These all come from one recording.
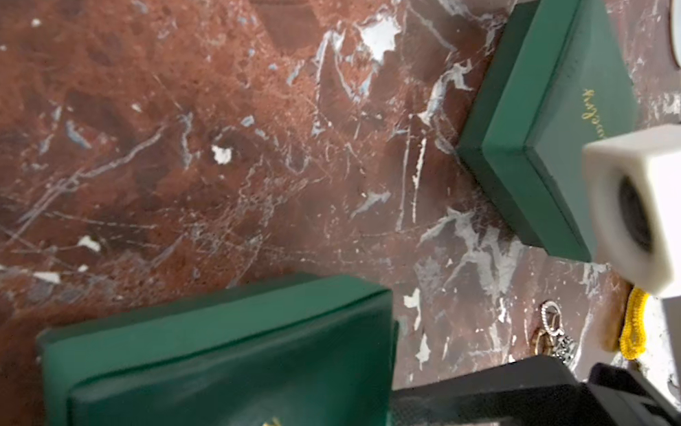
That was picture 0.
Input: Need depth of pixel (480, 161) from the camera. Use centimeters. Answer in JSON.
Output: {"estimate_cm": 20.4}
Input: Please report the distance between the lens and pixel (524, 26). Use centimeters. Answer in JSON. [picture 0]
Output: {"estimate_cm": 21.6}
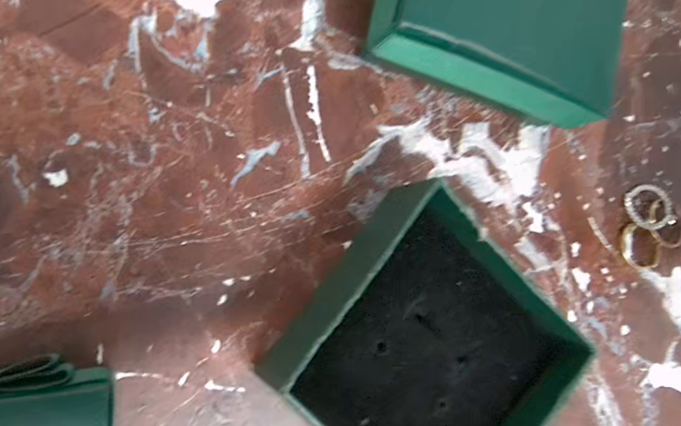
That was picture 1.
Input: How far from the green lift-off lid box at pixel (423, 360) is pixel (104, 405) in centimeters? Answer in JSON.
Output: {"estimate_cm": 10.4}
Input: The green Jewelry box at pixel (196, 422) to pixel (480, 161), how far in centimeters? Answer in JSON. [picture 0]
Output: {"estimate_cm": 15.4}
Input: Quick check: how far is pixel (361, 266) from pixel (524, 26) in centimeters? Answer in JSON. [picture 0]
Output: {"estimate_cm": 12.8}
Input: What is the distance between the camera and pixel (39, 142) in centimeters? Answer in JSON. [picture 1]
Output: {"estimate_cm": 16.0}
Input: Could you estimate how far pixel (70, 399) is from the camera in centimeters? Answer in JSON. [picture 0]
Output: {"estimate_cm": 7.6}
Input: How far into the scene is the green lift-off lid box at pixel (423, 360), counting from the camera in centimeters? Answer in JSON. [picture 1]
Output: {"estimate_cm": 19.2}
